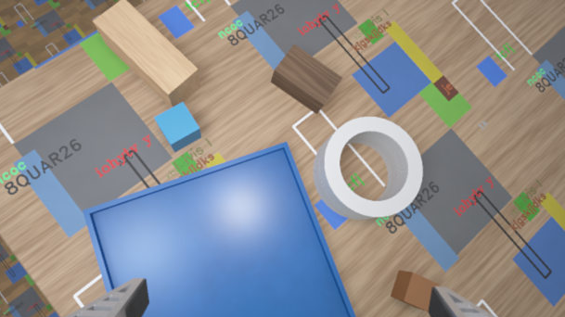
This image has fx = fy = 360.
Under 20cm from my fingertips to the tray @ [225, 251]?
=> nope
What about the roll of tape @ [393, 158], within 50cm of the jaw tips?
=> yep
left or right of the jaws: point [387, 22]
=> right
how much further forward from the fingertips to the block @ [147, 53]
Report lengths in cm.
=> 27.7cm
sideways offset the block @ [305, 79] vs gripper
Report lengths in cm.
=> right 1.9cm
